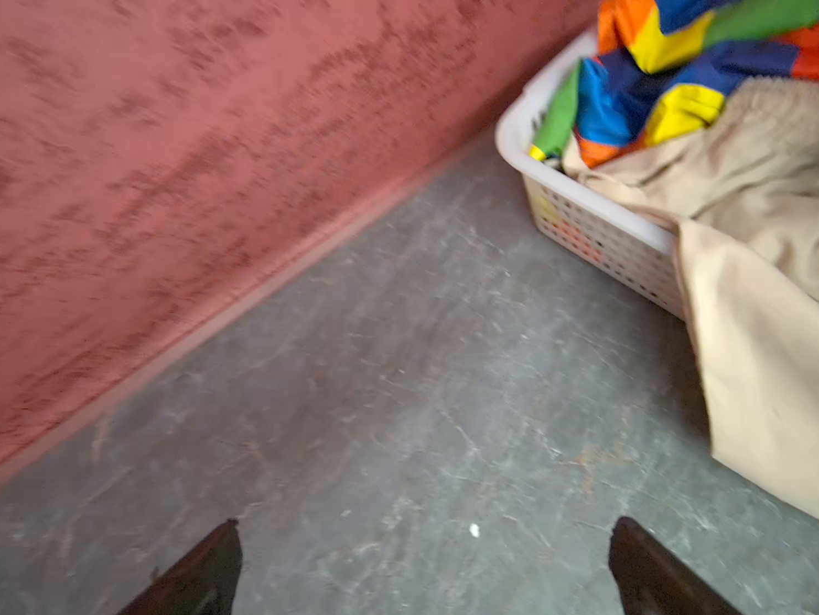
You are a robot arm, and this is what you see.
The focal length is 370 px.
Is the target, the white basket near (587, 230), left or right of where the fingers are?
Right.

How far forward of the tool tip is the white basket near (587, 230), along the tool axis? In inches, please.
9.0 inches.

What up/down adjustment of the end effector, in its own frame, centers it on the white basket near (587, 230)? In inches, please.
Up 0.8 inches.

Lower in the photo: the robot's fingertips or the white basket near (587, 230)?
The robot's fingertips.

